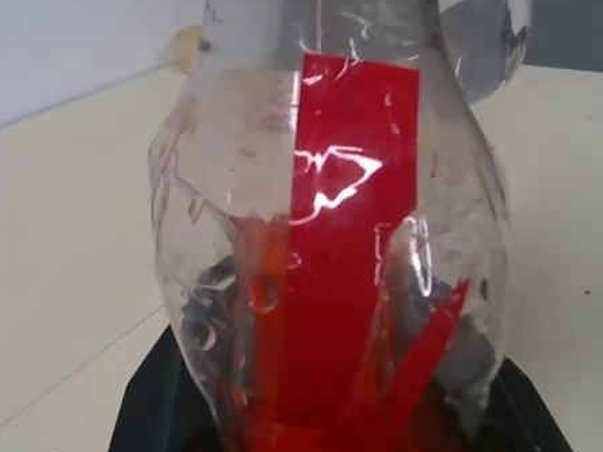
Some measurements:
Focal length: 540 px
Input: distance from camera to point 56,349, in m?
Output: 0.279 meters, roughly.
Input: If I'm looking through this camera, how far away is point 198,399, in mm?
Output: About 63 millimeters from the camera.
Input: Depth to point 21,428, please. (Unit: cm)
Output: Approximately 23.8 centimeters.
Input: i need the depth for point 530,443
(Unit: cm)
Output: It's 6.4 centimeters away.
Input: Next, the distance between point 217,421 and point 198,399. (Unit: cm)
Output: Just about 0.4 centimeters.
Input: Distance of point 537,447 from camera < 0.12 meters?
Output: yes
